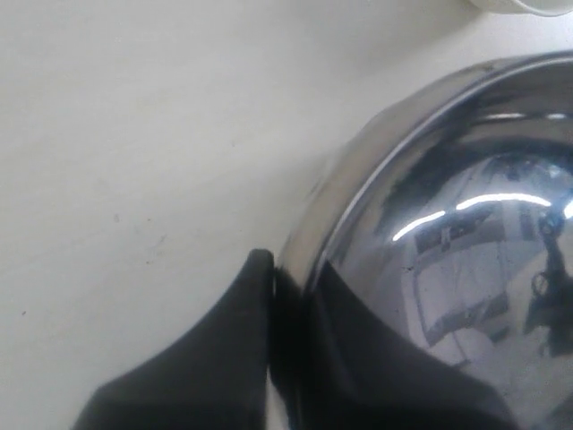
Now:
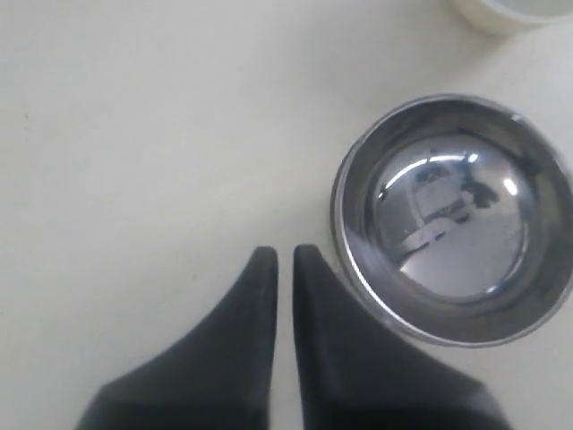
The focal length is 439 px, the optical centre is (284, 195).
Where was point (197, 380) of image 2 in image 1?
on the gripper
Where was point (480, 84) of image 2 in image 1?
[463, 35]
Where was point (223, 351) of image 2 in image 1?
on the gripper
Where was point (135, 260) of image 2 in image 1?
[42, 172]
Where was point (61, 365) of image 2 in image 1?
out of view
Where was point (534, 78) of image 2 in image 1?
[511, 42]
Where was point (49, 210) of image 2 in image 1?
out of view
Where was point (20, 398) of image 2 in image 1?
out of view
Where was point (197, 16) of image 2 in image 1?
out of view
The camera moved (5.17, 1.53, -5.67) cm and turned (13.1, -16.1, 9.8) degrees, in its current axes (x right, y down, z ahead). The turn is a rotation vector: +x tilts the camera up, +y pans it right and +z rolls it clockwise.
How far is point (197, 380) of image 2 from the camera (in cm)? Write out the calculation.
Same point in image 1: it moves with the camera, so can't triangulate
Depth by eye ~ 6.2 cm
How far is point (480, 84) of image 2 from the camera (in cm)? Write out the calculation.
Same point in image 1: (463, 35)
Lens distortion: small
With the camera's turn undone = (463, 35) rotated by (-13.1, 16.1, -9.8) degrees = (584, 85)
Parallax in x = 584 - 480 = 104 px
Pixels from centre = 584 - 284 = 300 px
Depth = (focal length * move right - pixels from centre * move ahead) / parallax = (439 * 5.17 - 300 * (-5.67)) / 104 = (2269.63 - (-1701)) / 104 = 3970.63 / 104 = 38.2 cm
